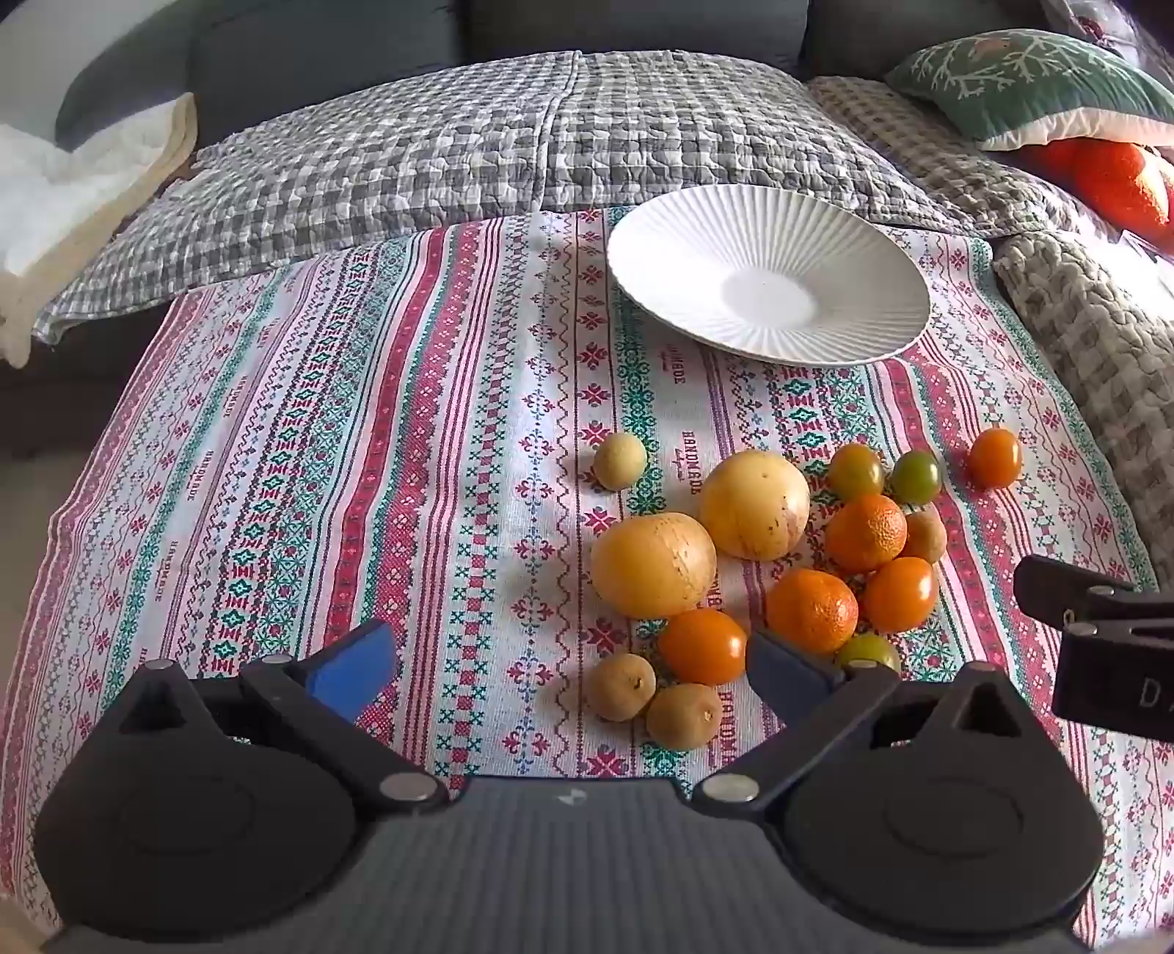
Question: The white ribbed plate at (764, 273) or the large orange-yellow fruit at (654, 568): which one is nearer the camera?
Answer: The large orange-yellow fruit

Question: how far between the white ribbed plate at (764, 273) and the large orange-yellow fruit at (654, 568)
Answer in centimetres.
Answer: Approximately 26.2 cm

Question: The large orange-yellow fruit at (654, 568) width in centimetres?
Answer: Approximately 5.0 cm

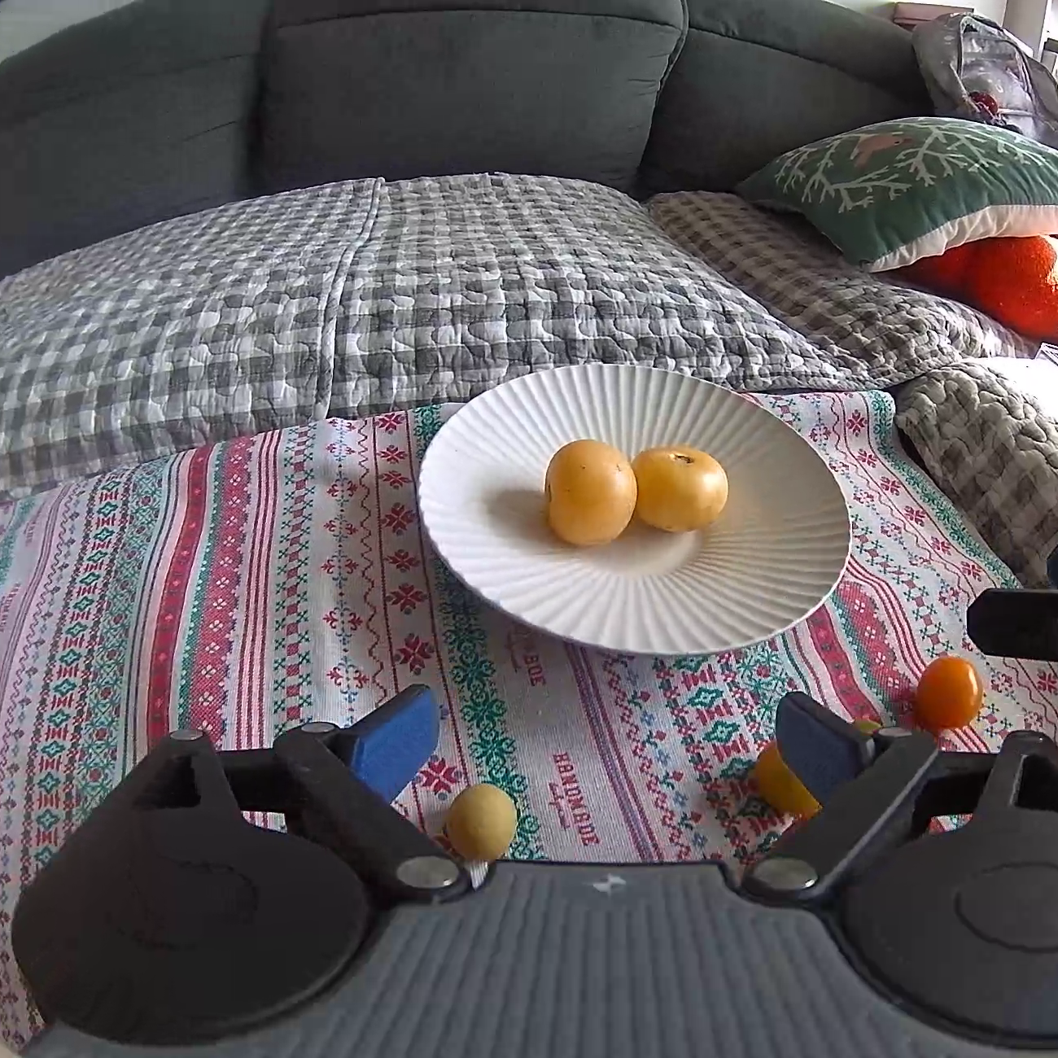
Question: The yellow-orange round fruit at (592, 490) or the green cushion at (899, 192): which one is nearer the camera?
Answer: The yellow-orange round fruit

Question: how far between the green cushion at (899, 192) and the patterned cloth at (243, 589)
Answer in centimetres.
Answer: Approximately 60.9 cm

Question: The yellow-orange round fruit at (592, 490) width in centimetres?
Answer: Approximately 4.2 cm

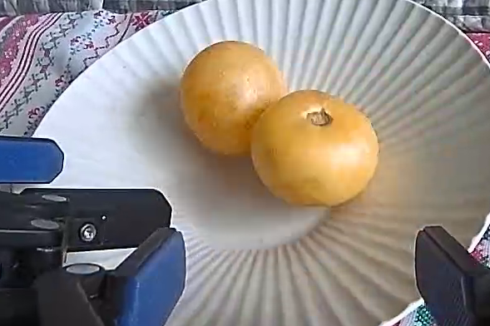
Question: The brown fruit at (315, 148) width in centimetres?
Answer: Approximately 5.1 cm

